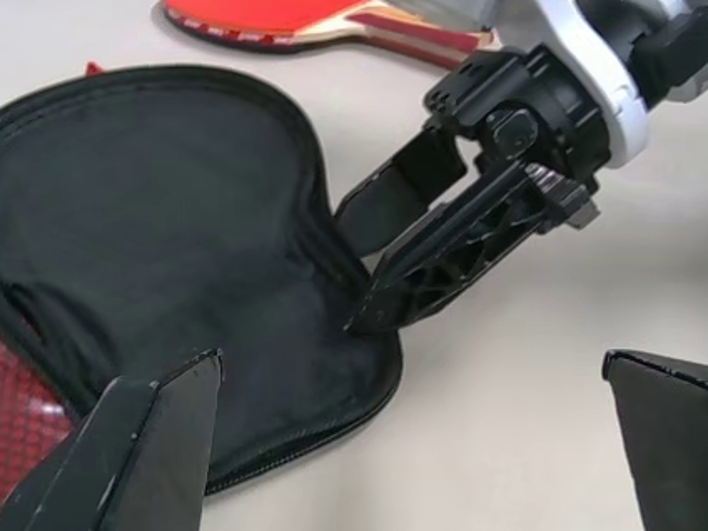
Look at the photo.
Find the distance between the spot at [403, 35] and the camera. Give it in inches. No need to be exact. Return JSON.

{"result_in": 17}

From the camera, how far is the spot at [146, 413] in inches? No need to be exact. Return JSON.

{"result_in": 3}

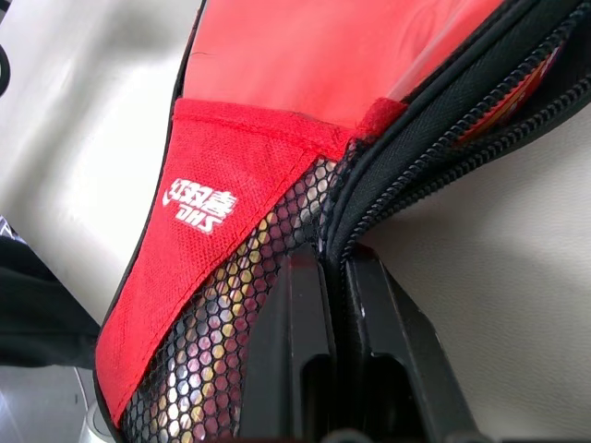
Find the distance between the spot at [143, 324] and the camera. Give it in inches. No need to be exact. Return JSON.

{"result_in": 5}

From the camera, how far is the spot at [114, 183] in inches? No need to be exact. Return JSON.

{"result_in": 9}

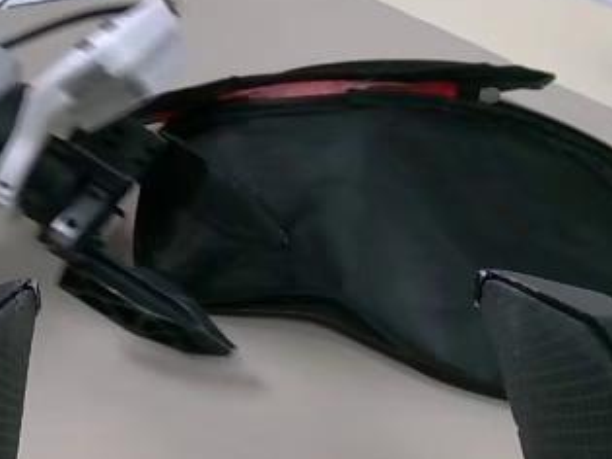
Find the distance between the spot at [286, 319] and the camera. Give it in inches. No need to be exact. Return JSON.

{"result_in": 14}

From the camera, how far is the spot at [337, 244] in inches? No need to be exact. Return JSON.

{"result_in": 14}

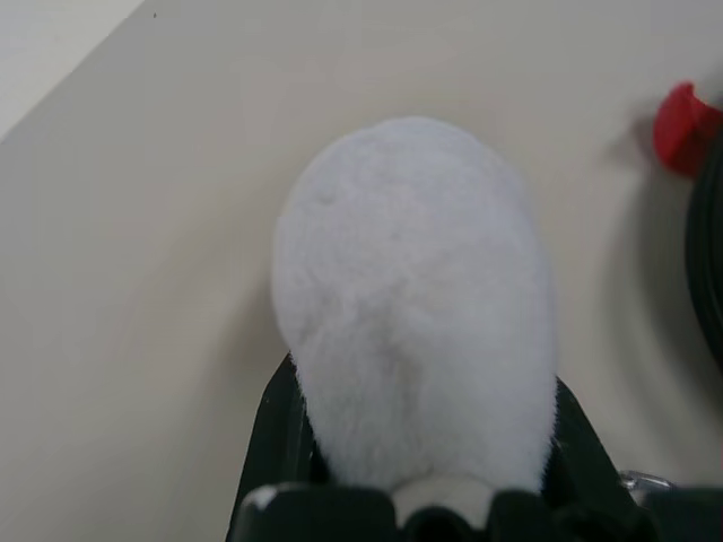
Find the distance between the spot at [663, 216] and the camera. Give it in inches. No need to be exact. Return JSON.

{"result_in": 5}

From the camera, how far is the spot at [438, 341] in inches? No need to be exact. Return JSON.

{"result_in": 2}

